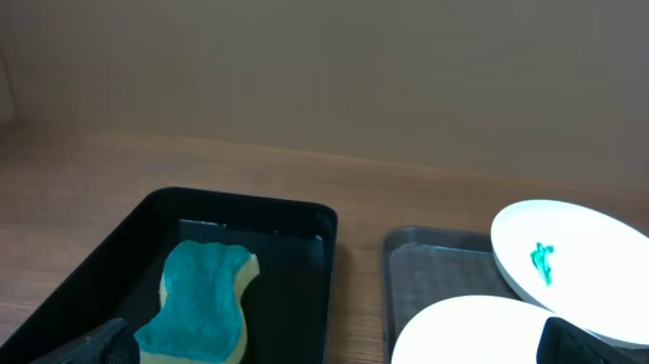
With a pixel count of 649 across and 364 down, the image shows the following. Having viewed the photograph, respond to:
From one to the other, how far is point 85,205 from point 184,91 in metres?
0.228

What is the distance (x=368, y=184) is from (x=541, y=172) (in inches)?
11.06

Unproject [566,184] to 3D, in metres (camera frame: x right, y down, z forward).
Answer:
(0.370, 0.004, 0.601)

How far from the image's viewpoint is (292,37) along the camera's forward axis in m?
0.549

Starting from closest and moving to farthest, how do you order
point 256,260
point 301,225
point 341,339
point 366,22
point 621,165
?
point 341,339 < point 256,260 < point 301,225 < point 366,22 < point 621,165

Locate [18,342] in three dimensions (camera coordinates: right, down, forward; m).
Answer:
(-0.179, 0.094, 0.236)

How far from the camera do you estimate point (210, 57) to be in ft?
1.875

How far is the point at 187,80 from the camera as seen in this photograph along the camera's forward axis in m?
0.589

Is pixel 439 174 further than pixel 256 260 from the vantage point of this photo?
Yes

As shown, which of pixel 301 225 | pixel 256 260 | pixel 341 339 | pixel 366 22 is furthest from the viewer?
pixel 366 22

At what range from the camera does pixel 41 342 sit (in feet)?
0.832

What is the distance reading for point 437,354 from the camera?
0.941ft

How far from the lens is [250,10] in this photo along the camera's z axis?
1.766ft

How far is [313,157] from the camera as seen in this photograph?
60.4cm

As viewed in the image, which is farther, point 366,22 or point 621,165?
point 621,165

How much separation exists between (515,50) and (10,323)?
1.978 feet

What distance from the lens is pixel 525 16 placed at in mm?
510

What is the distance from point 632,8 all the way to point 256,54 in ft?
1.586

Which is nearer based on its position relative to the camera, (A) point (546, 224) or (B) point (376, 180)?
(A) point (546, 224)

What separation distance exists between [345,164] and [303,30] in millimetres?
191

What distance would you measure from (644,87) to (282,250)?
0.535 meters

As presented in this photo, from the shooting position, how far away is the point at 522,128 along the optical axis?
57.6 cm

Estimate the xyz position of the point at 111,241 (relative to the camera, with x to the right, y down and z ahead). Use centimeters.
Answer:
(-17.1, 4.8, 32.7)
